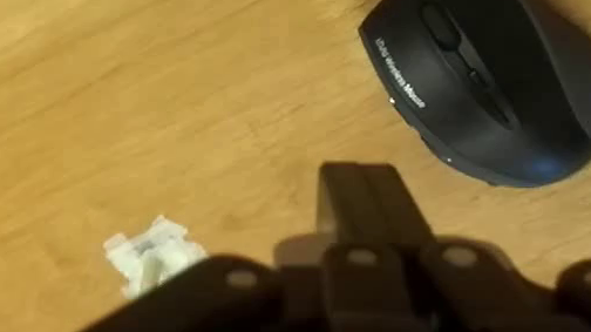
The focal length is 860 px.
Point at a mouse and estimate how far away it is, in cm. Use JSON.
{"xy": [501, 74], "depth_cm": 30.6}
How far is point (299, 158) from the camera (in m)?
0.366
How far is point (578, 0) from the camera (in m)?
0.319
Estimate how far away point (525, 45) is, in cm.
30.6
